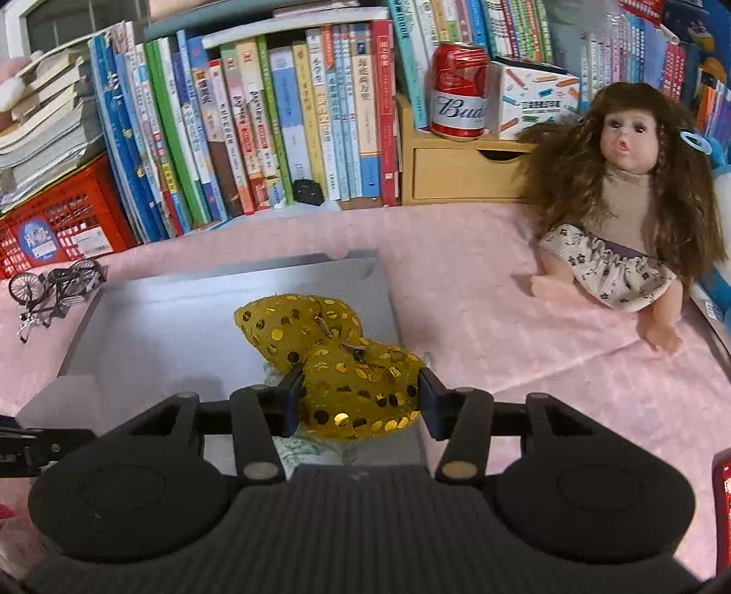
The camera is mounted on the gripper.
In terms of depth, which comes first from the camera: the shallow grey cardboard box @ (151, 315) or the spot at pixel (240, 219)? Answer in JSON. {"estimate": "shallow grey cardboard box @ (151, 315)"}
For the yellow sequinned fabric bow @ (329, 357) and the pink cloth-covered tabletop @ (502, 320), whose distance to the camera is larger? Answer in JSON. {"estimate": "pink cloth-covered tabletop"}
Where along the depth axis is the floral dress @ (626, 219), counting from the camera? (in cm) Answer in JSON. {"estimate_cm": 25.7}
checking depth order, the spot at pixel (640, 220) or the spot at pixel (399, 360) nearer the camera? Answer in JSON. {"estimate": "spot at pixel (399, 360)"}
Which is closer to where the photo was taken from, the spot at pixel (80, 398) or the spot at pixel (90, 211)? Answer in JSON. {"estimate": "spot at pixel (80, 398)"}
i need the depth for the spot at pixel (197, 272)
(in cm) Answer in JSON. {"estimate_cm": 30.8}
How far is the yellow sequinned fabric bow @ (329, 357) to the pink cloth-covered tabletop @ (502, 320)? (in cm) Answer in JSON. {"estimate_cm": 20.0}
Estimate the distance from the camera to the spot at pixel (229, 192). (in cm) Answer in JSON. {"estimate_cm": 41.6}
